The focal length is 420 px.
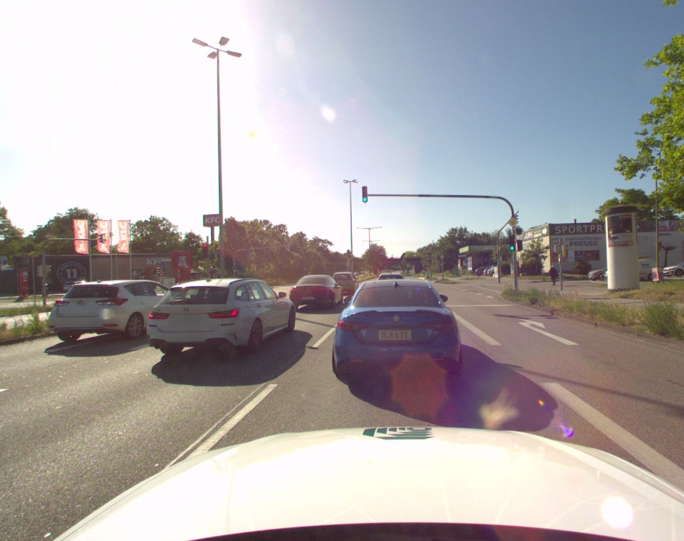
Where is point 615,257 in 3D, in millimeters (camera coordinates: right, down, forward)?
(13102, -606, 18612)

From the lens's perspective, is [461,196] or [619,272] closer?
[619,272]

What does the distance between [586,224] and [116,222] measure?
190ft

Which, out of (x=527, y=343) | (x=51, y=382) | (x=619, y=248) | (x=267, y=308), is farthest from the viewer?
(x=619, y=248)

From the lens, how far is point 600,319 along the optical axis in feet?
35.3

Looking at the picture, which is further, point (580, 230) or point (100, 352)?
point (580, 230)

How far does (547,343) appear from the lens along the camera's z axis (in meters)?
8.49

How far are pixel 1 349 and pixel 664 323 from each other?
1420 cm

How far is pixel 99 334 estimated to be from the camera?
36.2ft

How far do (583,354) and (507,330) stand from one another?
10.6 feet

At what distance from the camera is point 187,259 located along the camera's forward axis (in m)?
78.5

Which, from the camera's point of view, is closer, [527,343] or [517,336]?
[527,343]

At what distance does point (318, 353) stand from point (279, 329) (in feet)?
7.67

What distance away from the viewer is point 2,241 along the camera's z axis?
281ft

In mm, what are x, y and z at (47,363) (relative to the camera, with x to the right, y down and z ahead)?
(-5122, 1628, 8168)

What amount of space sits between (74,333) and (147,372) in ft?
15.5

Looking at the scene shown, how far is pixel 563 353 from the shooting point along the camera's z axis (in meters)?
7.30

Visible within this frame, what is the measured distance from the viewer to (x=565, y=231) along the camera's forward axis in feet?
161

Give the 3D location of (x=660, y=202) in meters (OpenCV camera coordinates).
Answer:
(12.48, -2.62, 15.02)

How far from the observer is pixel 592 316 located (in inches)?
444

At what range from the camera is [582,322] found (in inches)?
453

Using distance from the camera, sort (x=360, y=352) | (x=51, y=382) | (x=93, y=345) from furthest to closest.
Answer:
(x=93, y=345) → (x=51, y=382) → (x=360, y=352)

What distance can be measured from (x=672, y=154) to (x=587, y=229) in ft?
143
